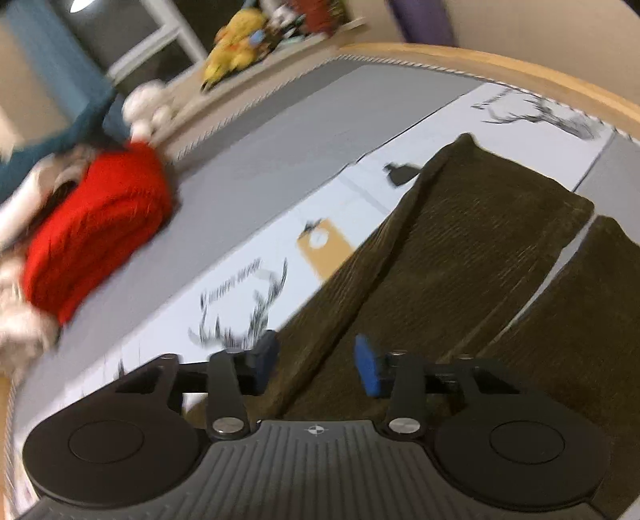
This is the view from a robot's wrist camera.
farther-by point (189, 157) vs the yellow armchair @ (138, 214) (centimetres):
not found
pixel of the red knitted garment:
(96, 228)
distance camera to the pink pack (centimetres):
can't see any pink pack
